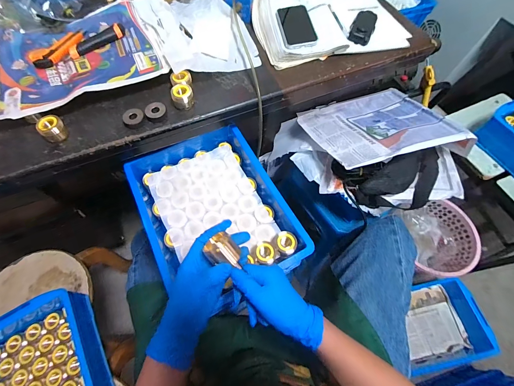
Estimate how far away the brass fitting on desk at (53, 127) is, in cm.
49.7
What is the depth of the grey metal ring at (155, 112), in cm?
52.5
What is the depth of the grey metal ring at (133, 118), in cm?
51.7
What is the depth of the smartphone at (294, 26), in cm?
62.6
